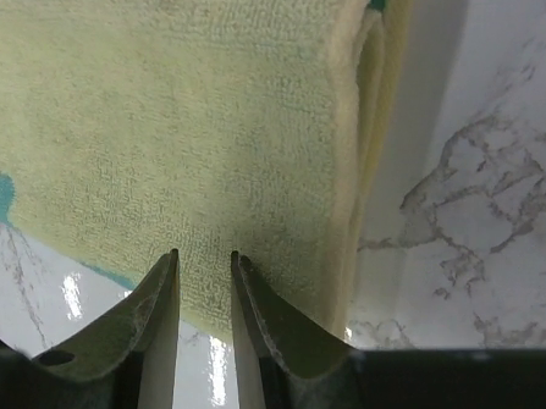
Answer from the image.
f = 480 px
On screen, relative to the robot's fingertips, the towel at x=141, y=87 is higher.
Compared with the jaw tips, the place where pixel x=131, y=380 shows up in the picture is lower.
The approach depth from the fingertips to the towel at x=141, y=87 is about 4.3 centimeters.
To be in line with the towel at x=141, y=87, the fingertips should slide 2.0 centimeters to the left.
